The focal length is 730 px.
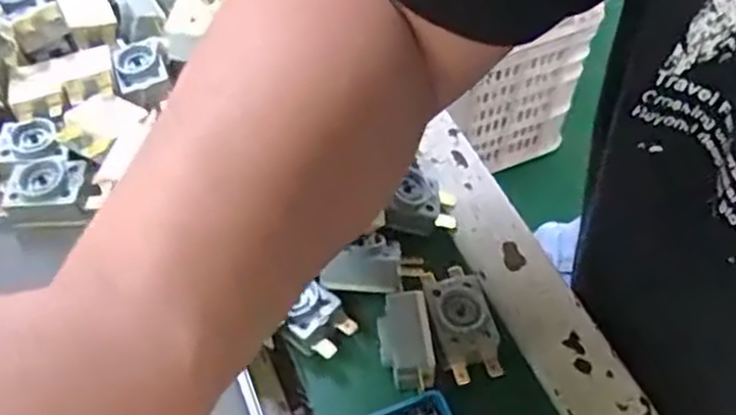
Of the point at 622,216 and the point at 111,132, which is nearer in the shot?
the point at 622,216

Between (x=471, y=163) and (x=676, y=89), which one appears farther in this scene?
(x=471, y=163)

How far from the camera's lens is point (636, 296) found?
1.049 ft

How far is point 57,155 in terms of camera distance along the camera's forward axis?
0.349m

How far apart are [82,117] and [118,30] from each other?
0.084 meters

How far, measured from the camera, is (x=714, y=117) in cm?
26.7

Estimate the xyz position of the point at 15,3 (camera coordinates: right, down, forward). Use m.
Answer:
(-0.204, -0.118, 0.415)

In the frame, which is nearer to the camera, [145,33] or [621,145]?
[621,145]

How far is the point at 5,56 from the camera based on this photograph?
0.366 m

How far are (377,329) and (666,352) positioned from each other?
0.127 m

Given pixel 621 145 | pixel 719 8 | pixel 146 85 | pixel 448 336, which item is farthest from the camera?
pixel 146 85

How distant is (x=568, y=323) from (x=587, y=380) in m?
0.029

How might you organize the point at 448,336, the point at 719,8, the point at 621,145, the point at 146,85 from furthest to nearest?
1. the point at 146,85
2. the point at 448,336
3. the point at 621,145
4. the point at 719,8

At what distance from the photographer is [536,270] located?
37.1cm

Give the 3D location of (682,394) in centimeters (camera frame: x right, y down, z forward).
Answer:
(13.6, 8.1, 31.9)

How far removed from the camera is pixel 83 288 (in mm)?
114

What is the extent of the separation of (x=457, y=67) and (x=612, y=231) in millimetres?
98

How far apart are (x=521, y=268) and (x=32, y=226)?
0.243 meters

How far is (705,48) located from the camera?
255mm

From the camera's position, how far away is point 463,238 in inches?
15.03

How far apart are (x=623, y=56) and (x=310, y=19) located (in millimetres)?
116

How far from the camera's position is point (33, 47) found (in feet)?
1.260

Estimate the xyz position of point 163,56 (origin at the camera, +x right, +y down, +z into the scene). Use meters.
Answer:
(-0.109, -0.080, 0.385)
